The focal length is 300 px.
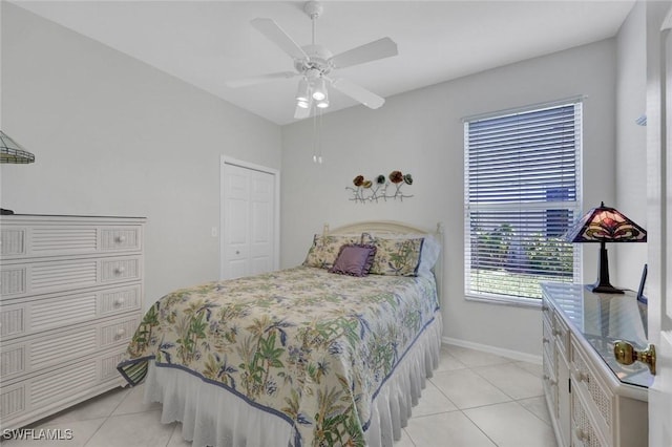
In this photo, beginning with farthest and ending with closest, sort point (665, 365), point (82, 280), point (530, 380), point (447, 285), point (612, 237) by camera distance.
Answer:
point (447, 285), point (530, 380), point (82, 280), point (612, 237), point (665, 365)

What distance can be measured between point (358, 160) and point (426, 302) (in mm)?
1901

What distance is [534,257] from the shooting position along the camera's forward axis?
2.70 m

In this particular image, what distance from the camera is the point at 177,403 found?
1.82 meters

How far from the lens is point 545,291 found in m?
1.91

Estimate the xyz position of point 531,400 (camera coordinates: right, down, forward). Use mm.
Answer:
(1369, 1237, 2107)

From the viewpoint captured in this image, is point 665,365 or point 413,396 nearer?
point 665,365

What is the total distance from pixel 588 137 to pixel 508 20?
3.77 ft

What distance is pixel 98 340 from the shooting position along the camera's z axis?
2072 mm

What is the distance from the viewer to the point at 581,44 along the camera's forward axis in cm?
247

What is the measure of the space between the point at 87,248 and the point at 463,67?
3399mm

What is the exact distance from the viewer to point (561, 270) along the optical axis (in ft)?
8.50

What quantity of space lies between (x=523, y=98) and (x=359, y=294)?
91.9 inches

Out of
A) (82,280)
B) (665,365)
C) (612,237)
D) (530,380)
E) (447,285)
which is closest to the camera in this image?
(665,365)

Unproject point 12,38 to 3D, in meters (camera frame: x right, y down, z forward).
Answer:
(-2.16, -1.23, 2.01)

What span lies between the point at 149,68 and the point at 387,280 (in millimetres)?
2888

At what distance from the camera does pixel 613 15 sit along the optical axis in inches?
83.9

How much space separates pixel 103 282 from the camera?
2.11 m

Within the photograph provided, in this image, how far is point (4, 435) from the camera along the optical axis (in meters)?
1.71

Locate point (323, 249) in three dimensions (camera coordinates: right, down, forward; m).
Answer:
(-0.13, 0.28, 3.29)

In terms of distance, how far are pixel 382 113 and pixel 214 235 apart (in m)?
2.39

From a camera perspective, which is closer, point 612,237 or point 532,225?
point 612,237
